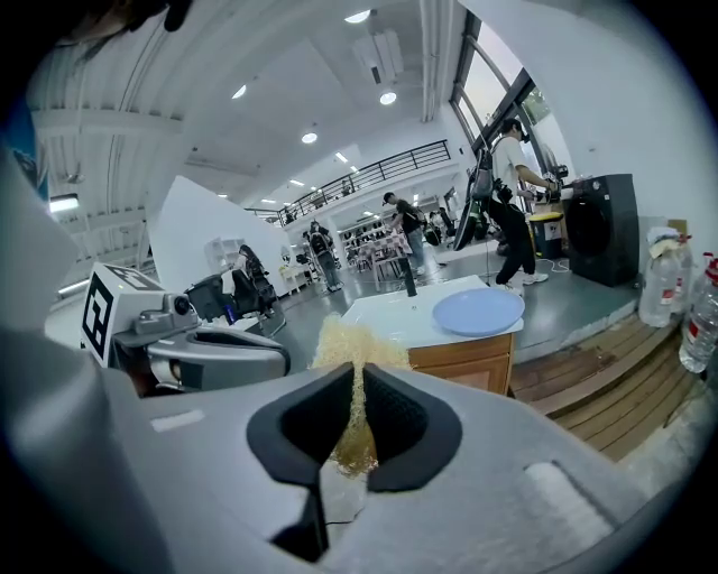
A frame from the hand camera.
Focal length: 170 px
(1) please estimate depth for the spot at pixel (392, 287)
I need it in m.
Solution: Estimated at 2.481 m.
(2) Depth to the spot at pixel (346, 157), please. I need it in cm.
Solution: Maybe 489.6 cm.
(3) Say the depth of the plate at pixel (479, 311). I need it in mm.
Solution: I'd estimate 431 mm.
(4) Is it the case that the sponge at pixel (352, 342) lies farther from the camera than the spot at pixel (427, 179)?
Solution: nope
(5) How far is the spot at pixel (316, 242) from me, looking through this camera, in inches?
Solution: About 117.4 in.
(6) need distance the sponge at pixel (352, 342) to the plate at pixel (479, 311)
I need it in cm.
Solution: Roughly 47.6 cm.
